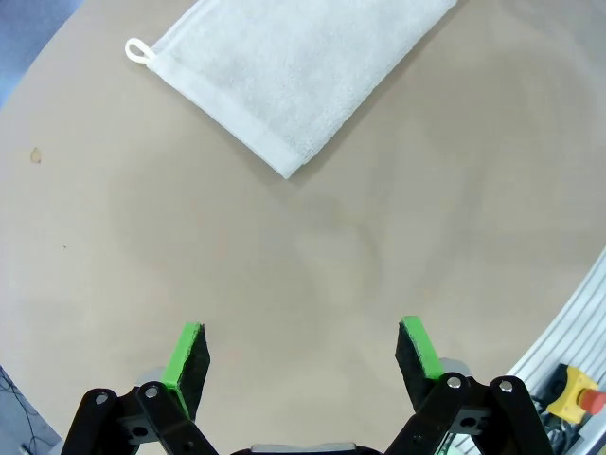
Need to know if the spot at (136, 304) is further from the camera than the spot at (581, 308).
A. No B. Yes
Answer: A
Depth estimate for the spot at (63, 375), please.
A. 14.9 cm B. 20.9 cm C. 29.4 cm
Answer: C
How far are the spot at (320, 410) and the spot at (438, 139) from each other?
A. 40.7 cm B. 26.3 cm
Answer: B
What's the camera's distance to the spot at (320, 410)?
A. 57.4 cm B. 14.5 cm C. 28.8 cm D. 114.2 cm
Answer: C
